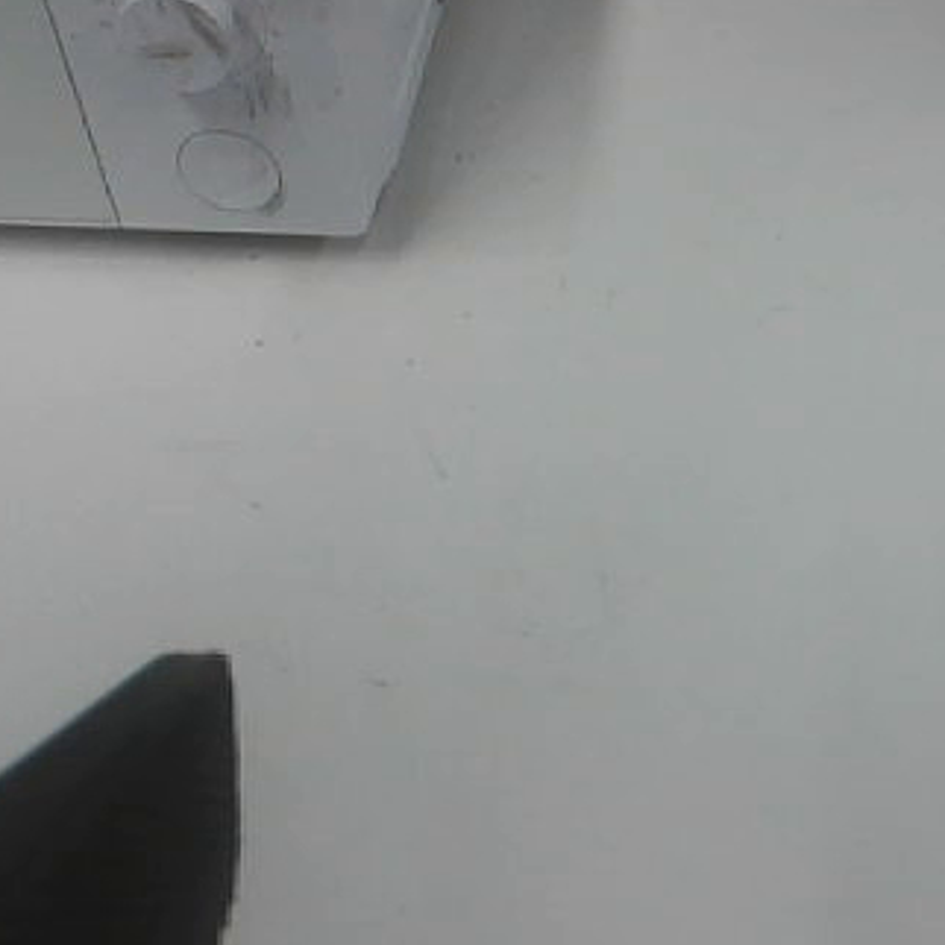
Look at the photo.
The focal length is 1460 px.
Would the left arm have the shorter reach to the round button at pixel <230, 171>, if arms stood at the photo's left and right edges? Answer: Yes
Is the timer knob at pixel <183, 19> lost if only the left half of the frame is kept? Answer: No
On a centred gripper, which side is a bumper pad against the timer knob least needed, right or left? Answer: Right
